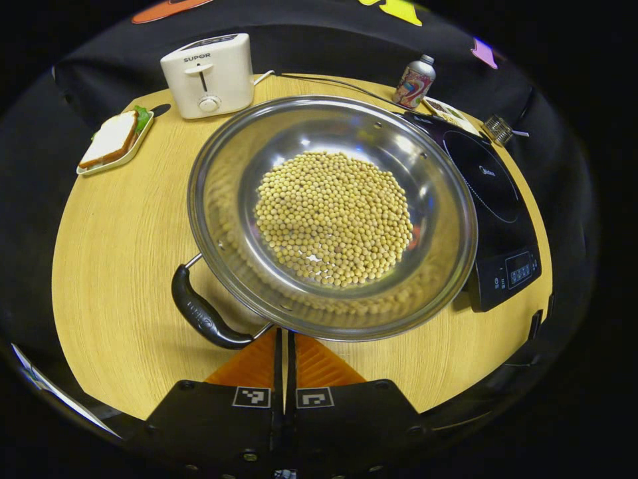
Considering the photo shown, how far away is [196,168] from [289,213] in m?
0.102

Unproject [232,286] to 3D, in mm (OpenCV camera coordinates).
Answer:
(-53, 33, 121)

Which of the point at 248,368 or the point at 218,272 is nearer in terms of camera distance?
the point at 248,368

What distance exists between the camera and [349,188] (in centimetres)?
23.2

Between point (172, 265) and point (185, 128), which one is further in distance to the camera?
point (185, 128)

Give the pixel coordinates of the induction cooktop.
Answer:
(495, 199)

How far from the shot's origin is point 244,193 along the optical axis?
0.197 meters

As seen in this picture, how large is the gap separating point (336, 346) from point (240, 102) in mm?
384

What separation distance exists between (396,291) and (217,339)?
0.503ft

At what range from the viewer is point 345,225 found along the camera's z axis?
0.702ft

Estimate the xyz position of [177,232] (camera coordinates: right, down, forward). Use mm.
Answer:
(-145, -9, 184)

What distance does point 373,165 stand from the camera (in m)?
0.245

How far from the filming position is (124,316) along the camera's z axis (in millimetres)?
137

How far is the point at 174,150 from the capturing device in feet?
0.727

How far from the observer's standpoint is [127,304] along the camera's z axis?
14.3 cm

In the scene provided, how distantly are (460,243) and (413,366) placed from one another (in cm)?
15.3

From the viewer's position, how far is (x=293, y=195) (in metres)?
0.217

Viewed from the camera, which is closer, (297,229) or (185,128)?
(297,229)
